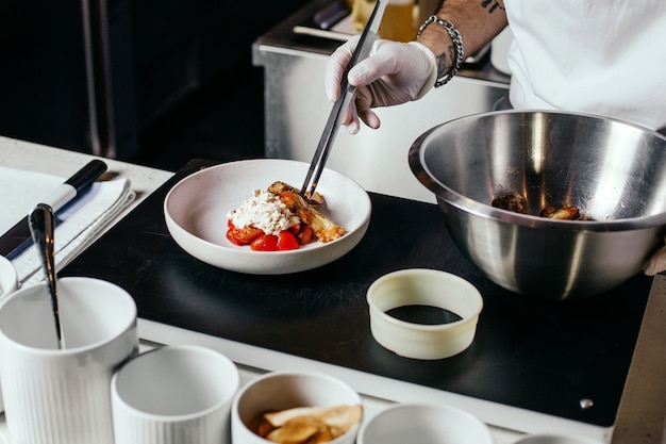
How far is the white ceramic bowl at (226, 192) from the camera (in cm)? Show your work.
Edges: (163, 214), (371, 214)
True size ≈ 29.4 cm
Size in the image = 371 - 163 = 208 px
Focal length ≈ 850 px
Distance from the camera = focal length · true size / size in the image = 850 · 29.4 / 208 = 120.1 cm
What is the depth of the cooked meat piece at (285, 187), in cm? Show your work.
Edges: (269, 185), (324, 201)
True size ≈ 8.0 cm
Size in the image = √((324 - 269)² + (201 - 185)²) = 57 px
Distance from the camera = focal length · true size / size in the image = 850 · 8.0 / 57 = 119.3 cm
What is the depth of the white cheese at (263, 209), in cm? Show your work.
Edges: (238, 228), (277, 195)
True size ≈ 6.6 cm
Size in the image = √((277 - 238)² + (228 - 195)²) = 51 px
Distance from the camera = focal length · true size / size in the image = 850 · 6.6 / 51 = 110.0 cm
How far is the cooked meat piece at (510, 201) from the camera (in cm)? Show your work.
Edges: (493, 200), (527, 207)
True size ≈ 4.8 cm
Size in the image = √((527 - 493)² + (207 - 200)²) = 35 px
Distance from the camera = focal length · true size / size in the image = 850 · 4.8 / 35 = 116.6 cm
